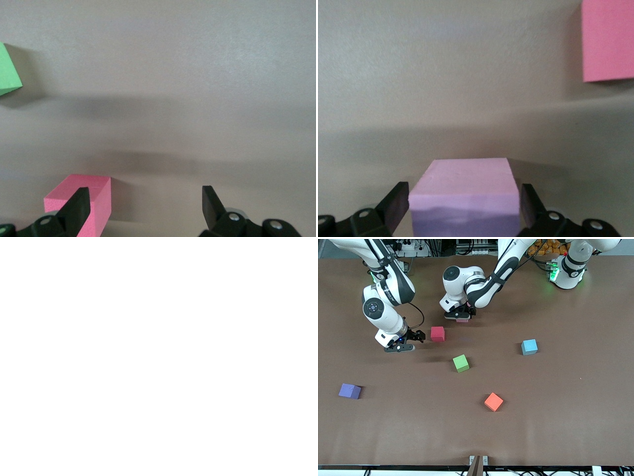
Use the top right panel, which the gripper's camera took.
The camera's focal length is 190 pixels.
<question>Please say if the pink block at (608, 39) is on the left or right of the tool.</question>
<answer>right</answer>
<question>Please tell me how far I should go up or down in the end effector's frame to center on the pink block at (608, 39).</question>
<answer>up 11.4 cm</answer>
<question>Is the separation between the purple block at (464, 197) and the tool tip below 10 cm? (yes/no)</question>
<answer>yes</answer>
